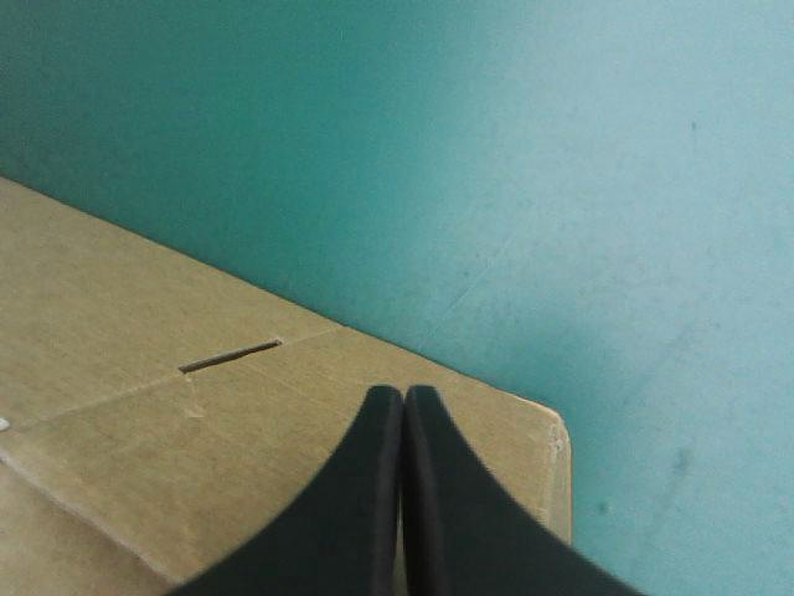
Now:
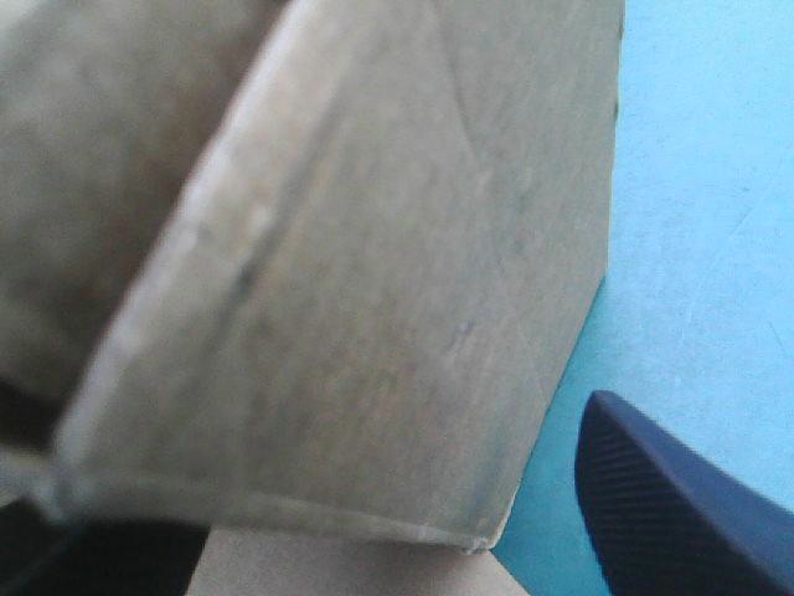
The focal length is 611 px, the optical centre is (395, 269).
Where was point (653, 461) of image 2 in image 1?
on the gripper
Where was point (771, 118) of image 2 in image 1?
[503, 210]
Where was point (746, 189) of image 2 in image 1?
[469, 274]
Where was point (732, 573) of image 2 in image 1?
on the gripper
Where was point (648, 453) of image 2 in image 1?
on the gripper
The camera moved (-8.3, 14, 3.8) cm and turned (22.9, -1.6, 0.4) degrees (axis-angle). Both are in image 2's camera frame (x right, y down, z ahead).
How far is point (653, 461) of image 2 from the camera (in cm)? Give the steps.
In image 1: it moves with the camera, so can't triangulate
Depth: about 9.1 cm
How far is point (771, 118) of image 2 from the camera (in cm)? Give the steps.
In image 1: (503, 210)
Lens distortion: small
Corrected for the turn = (503, 210) rotated by (-22.9, 1.6, -0.4) degrees = (526, 460)
Shift in y = 460 - 118 = 342 px
Pixels from centre = 460 - 269 = 191 px
Depth = (focal length * move down - pixels from centre * move ahead) / shift = (611 * 14 - 191 * 3.8) / 342 = (8554 - 725.8) / 342 = 7828.2 / 342 = 22.9 cm
